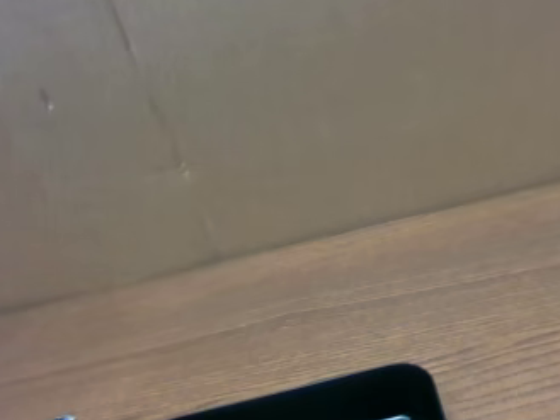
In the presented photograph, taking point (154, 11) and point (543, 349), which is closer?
point (543, 349)

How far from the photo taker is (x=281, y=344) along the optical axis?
1.520ft

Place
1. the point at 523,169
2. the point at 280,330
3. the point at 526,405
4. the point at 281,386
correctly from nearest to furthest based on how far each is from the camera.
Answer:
the point at 526,405, the point at 281,386, the point at 280,330, the point at 523,169

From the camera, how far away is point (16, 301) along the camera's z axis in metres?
0.716

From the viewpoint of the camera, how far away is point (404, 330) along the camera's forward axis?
425 mm

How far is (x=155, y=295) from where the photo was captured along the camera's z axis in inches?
24.95

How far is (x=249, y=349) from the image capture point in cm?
47.0

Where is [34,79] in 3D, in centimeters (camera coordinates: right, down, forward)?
(-24.1, -12.9, 59.1)

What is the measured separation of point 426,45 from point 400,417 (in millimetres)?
365

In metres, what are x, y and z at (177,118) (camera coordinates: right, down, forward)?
(-0.103, -0.094, 0.596)

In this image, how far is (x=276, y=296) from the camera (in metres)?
0.542

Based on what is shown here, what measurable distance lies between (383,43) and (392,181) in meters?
0.146

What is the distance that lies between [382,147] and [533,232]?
18.0 centimetres

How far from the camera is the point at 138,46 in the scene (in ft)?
1.864

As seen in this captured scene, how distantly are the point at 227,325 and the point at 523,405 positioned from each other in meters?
0.284

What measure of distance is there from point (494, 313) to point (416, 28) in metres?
0.289

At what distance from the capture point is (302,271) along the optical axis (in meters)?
0.576

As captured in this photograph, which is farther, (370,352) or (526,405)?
(370,352)

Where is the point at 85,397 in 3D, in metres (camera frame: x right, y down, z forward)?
(-0.164, 0.160, 0.484)

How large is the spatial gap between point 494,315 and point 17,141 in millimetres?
511

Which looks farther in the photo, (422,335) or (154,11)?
(154,11)

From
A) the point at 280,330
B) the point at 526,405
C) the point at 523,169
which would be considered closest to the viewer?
the point at 526,405

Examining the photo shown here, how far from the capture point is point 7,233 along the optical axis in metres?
0.673
